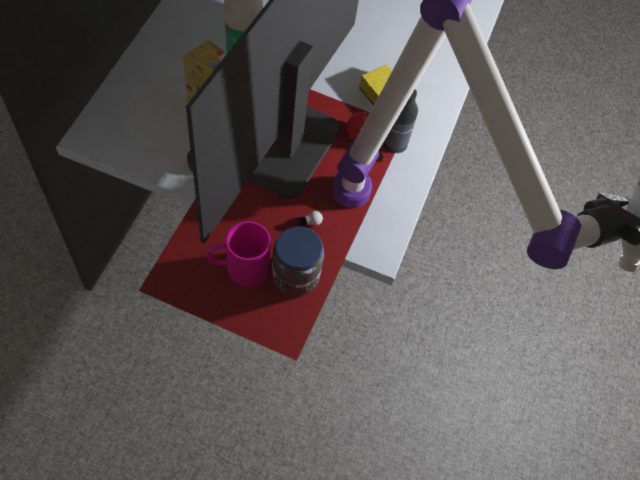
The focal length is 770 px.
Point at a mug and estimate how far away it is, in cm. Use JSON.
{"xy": [245, 246], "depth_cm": 141.8}
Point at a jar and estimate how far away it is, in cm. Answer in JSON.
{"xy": [297, 261], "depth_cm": 130.8}
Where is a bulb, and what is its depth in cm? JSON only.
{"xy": [310, 219], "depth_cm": 145.4}
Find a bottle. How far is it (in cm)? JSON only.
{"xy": [402, 127], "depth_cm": 149.6}
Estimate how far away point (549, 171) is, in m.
2.461
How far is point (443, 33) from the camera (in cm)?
106.4
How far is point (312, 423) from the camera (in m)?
2.003
